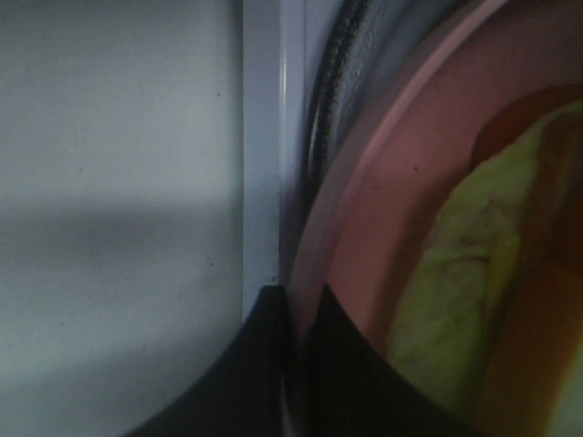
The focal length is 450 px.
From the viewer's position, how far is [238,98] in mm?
180

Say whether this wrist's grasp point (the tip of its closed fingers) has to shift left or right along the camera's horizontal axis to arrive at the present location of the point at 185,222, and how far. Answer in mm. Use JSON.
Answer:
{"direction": "left", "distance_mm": 41}

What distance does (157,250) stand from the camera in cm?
17.2

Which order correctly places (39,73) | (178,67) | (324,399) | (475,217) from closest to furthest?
(324,399)
(475,217)
(39,73)
(178,67)

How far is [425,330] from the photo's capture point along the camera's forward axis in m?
0.117

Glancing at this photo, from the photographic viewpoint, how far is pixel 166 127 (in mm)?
170

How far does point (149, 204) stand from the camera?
6.66 inches

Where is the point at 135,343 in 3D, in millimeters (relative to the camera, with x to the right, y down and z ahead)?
(-58, 53, 170)

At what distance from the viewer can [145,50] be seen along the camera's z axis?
163 millimetres

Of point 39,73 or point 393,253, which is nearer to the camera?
point 393,253

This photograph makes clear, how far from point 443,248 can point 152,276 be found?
0.108 meters

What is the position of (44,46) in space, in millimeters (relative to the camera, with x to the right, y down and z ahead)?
(-79, -49, 147)

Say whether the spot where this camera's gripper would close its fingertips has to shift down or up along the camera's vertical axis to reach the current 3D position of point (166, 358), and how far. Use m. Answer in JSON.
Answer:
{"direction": "down", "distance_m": 0.029}

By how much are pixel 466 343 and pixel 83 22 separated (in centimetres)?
15.2

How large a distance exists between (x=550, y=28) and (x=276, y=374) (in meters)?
0.109

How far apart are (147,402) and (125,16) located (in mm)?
141

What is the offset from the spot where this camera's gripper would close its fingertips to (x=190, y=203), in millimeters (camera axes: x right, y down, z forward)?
(-39, -30, 57)

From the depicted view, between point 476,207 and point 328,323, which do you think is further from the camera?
point 476,207

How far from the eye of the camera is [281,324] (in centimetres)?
9.7

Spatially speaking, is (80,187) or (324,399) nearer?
(324,399)

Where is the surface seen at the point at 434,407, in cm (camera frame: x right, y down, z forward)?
(2.1, 3.0, 6.8)

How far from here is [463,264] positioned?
11.5cm

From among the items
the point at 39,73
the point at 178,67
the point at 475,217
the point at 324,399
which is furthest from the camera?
the point at 178,67

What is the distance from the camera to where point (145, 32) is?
0.532ft

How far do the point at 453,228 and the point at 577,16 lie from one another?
0.065 m

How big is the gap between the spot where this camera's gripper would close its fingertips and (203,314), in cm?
7.3
